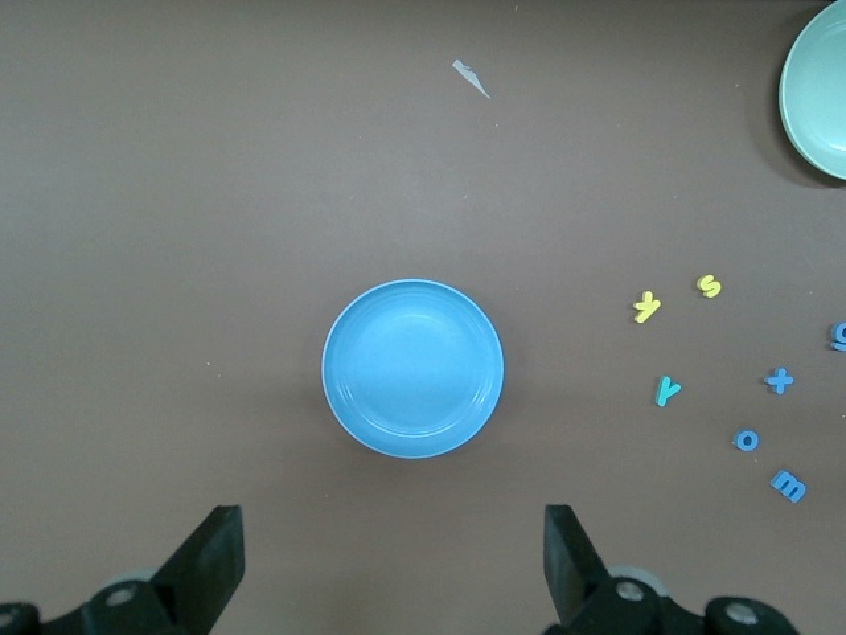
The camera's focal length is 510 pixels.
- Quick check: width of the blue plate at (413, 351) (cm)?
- It's about 20 centimetres across.
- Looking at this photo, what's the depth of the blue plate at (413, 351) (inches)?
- Approximately 23 inches.
